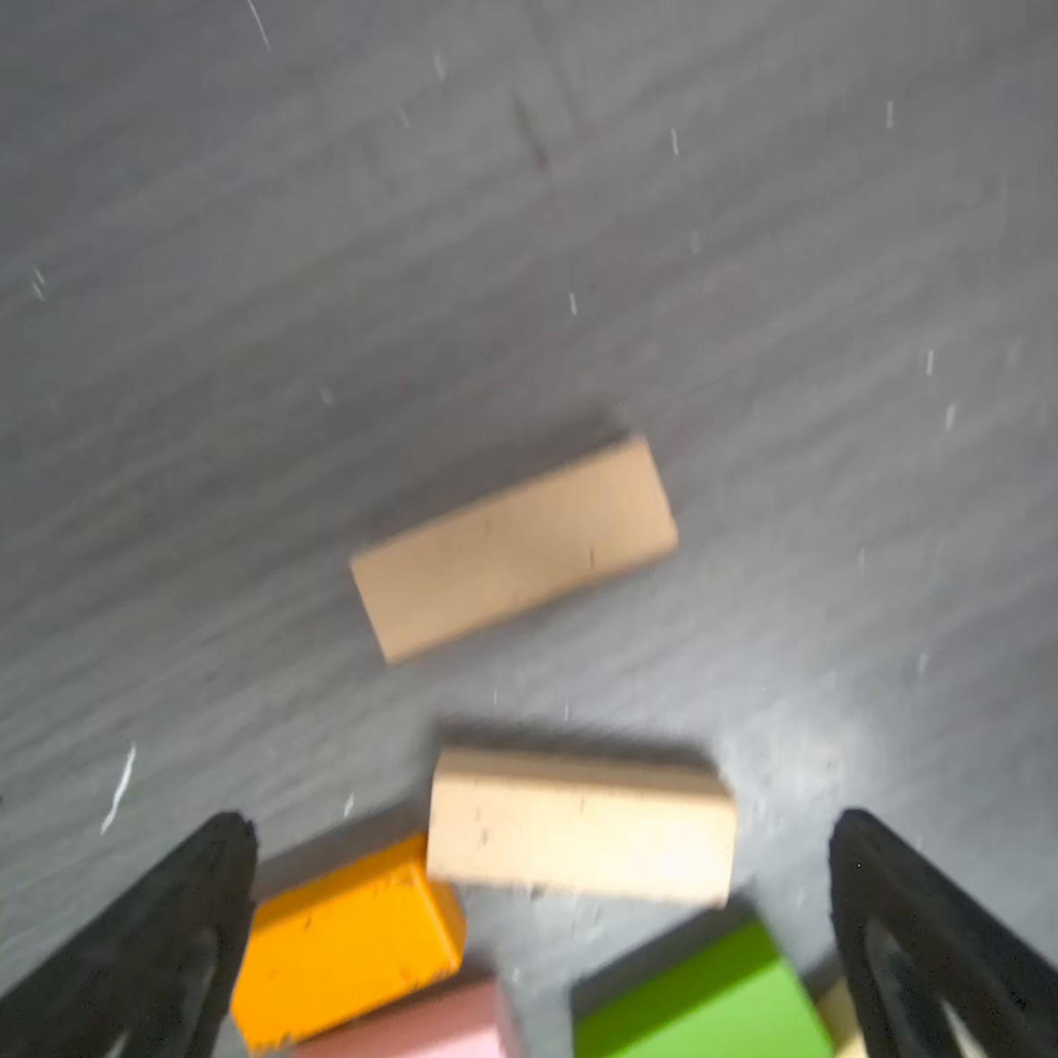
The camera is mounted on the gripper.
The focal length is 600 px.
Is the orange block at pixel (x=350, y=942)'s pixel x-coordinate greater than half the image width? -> No
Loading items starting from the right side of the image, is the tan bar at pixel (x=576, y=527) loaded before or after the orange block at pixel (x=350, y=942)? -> Before
